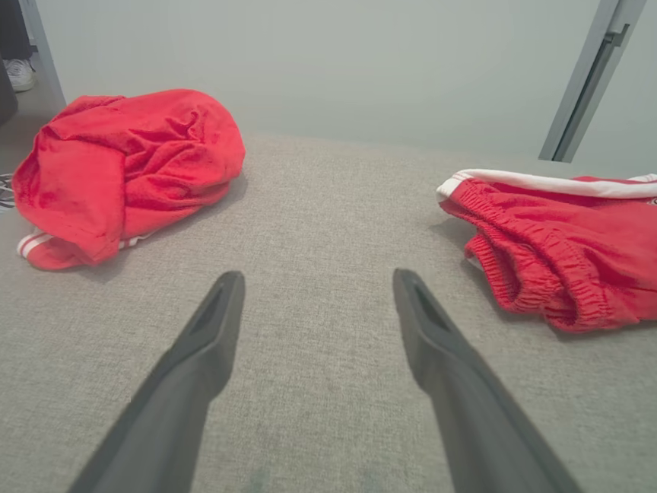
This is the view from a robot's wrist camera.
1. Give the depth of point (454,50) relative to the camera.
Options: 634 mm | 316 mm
634 mm
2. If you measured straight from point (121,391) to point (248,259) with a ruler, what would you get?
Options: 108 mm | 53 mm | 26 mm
108 mm
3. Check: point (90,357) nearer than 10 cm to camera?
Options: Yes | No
No
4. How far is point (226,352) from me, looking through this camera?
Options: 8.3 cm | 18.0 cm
8.3 cm
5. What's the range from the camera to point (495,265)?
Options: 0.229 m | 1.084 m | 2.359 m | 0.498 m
0.229 m
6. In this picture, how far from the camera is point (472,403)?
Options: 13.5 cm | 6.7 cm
6.7 cm
